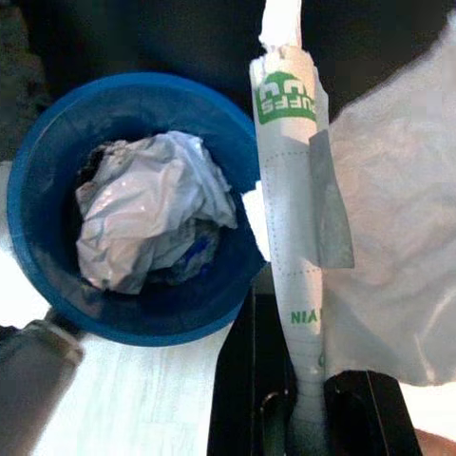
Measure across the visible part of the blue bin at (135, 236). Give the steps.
Actual size ≈ 32.3 cm
Edge pixels: (126, 74), (142, 345)
Size in pixels = √((142 − 126)² + (345 − 74)²) = 271 px
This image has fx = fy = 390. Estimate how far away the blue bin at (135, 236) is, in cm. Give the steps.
Depth = focal length × actual size ÷ size in pixels = 390 × 32.3 ÷ 271 = 46.5 cm
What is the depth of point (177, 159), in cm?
57.6
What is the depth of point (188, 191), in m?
0.591
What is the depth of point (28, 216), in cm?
41.6
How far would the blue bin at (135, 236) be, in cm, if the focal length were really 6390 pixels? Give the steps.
Depth = focal length × actual size ÷ size in pixels = 6390 × 32.3 ÷ 271 = 761.6 cm
